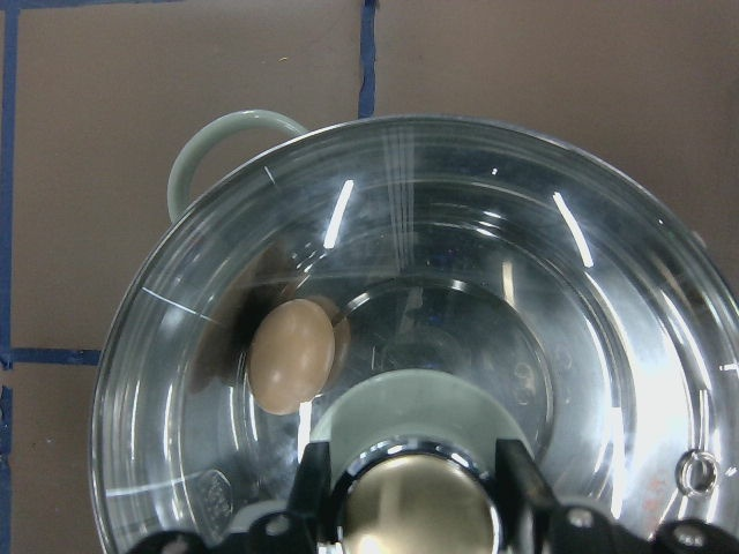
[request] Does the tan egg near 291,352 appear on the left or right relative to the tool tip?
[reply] Left
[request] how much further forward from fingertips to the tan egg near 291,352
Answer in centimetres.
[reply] 10.1 cm
